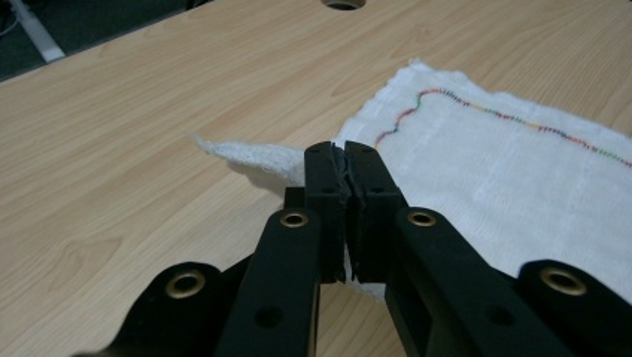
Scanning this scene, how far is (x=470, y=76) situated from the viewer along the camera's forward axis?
27.7 cm

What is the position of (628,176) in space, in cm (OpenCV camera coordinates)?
(21.4, -0.2, 22.1)

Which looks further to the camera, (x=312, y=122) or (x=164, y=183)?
(x=312, y=122)

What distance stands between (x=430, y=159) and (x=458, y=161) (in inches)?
0.78

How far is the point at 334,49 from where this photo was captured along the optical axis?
29.0 centimetres

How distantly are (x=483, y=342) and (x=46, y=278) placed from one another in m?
0.20

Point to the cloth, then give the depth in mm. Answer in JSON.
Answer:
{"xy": [522, 171], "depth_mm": 218}

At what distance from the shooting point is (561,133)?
0.24 meters

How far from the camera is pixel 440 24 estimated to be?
1.068 ft

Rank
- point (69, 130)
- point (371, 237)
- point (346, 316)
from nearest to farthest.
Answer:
point (371, 237) < point (346, 316) < point (69, 130)

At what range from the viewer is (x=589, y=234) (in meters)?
0.19

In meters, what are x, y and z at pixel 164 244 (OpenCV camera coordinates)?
(-0.083, 0.036, 0.176)

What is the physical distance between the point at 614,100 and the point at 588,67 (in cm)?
4.5

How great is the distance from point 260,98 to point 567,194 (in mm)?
222

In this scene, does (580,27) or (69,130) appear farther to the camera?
(580,27)

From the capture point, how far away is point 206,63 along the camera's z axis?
0.27 m

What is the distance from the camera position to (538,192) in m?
0.21

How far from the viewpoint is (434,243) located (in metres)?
0.07
